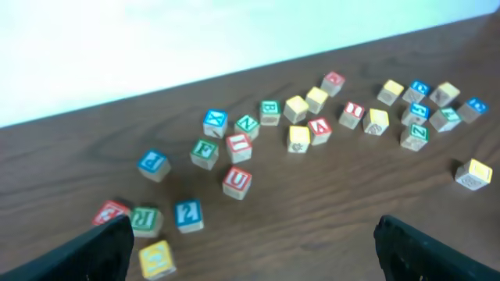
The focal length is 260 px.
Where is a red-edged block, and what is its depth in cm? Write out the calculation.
Pixel: (355, 109)
Edge pixels: (345, 105), (363, 114)
Size in the image = √((363 - 345)² + (114 - 105)²) = 20 px
True size ≈ 3.2 cm
Depth = focal length × true size / size in the image = 260 × 3.2 / 20 = 41.6 cm
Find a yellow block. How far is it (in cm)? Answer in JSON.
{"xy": [155, 257], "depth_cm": 28.0}
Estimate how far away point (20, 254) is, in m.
0.299
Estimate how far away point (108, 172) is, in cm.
36.6
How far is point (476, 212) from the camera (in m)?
0.372
